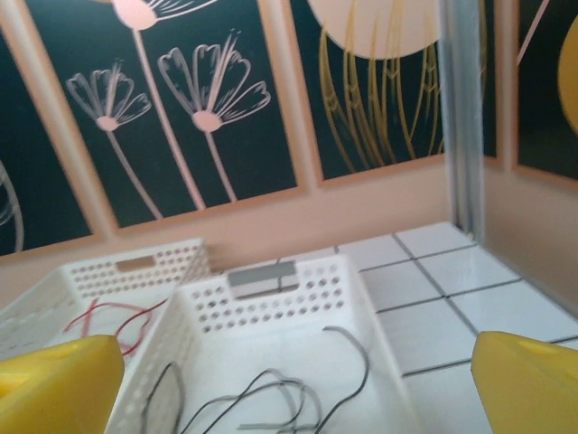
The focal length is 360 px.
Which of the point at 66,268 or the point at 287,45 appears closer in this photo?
the point at 287,45

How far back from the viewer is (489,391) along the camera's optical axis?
0.085 meters

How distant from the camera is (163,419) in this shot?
1.033 feet

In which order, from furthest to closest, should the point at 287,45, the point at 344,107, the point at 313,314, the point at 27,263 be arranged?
1. the point at 27,263
2. the point at 344,107
3. the point at 287,45
4. the point at 313,314

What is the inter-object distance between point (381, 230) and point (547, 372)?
572 mm

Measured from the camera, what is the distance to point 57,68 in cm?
50.6

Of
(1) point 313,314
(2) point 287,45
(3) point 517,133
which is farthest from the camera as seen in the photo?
(2) point 287,45

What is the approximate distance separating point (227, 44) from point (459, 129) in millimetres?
378

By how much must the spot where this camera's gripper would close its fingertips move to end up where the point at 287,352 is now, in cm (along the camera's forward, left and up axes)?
(29.5, 0.3, -10.9)

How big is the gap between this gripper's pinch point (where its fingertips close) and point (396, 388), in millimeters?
170

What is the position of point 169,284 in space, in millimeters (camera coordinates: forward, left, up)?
(575, 193, -103)

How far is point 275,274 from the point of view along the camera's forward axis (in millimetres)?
402

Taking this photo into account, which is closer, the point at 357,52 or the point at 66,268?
the point at 357,52

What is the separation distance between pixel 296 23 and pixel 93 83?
1.011 ft

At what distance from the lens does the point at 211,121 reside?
0.547 metres

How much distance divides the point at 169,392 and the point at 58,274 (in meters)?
0.351

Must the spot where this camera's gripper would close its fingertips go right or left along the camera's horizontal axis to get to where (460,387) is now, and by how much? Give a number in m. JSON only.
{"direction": "right", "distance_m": 0.147}

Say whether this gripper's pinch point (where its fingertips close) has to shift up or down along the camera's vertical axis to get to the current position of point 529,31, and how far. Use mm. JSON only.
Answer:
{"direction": "up", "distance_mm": 253}

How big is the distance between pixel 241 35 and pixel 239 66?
0.041m

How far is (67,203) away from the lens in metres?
0.573

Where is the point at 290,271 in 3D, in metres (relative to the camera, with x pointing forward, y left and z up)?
(0.402, -0.002, -0.057)

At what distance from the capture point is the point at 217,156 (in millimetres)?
566

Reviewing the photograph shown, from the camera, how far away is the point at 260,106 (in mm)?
545

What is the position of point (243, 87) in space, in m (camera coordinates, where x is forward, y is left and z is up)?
(0.533, 0.068, 0.200)

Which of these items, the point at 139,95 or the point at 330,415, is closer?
the point at 330,415

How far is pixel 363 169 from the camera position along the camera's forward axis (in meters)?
0.590

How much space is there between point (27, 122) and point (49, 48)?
114mm
